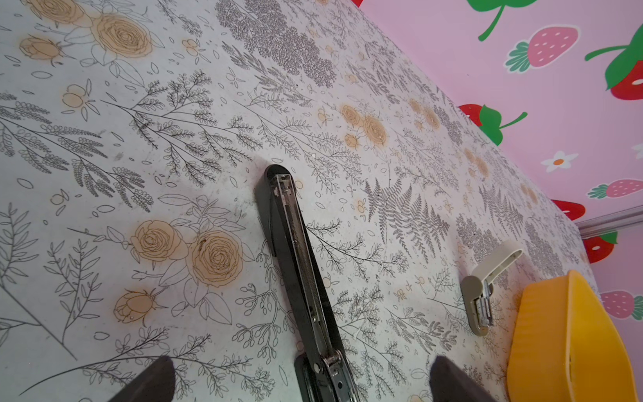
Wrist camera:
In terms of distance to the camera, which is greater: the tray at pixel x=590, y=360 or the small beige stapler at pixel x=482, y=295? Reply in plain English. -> Farther: the tray
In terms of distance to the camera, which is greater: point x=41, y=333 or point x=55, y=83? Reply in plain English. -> Farther: point x=55, y=83
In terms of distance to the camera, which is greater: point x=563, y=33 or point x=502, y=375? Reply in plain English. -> Farther: point x=563, y=33
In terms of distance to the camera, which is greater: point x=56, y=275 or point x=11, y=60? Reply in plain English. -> Farther: point x=11, y=60
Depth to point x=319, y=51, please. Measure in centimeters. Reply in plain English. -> Close to 36.2 cm.
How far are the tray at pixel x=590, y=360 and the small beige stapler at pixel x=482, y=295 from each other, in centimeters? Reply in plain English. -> That's roughly 27.6 cm.
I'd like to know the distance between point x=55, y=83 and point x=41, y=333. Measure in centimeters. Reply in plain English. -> It's about 14.9 cm.
